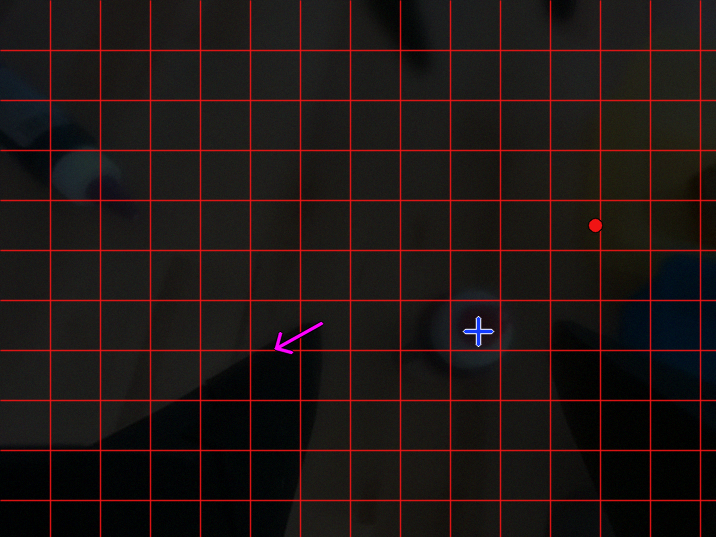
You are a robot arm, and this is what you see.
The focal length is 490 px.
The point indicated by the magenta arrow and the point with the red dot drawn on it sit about 23.6 centimeters from each other.
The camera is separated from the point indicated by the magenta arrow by 9.3 centimeters.
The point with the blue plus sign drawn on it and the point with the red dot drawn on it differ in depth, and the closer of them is the point with the blue plus sign drawn on it.
